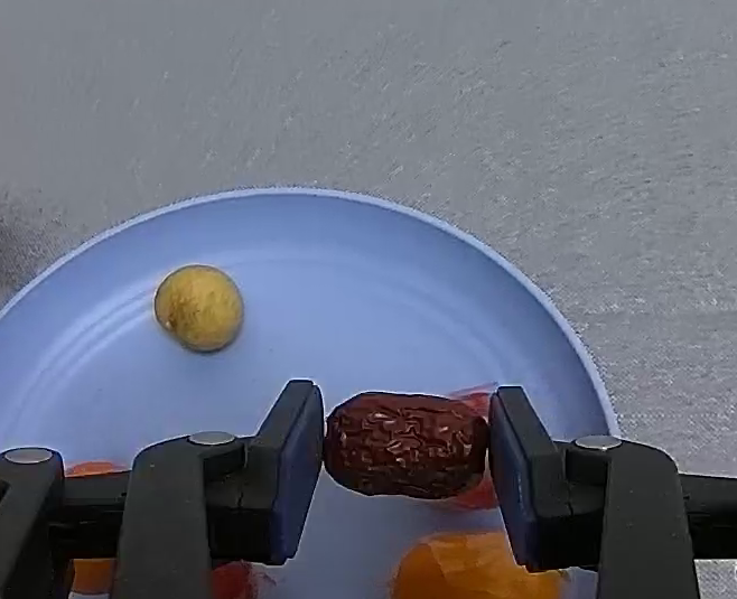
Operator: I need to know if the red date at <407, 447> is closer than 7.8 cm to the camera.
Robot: no
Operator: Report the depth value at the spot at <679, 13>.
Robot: Around 32.7 cm.
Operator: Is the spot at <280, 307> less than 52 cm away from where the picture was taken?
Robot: yes
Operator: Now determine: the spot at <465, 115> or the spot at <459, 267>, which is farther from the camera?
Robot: The spot at <465, 115> is the farther one.
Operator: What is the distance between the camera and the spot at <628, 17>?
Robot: Maybe 32.9 cm.
